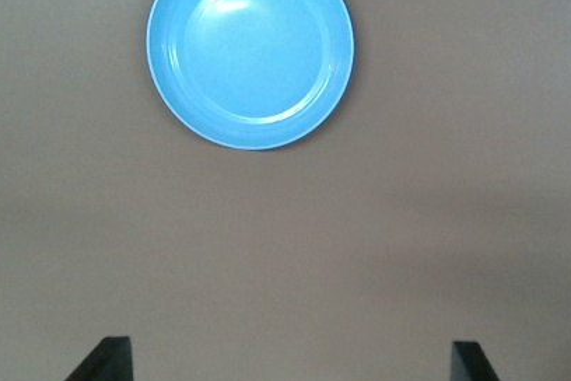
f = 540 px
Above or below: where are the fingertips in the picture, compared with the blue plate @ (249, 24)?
below
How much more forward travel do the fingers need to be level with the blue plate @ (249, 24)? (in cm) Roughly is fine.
39 cm
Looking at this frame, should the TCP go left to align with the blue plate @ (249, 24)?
yes
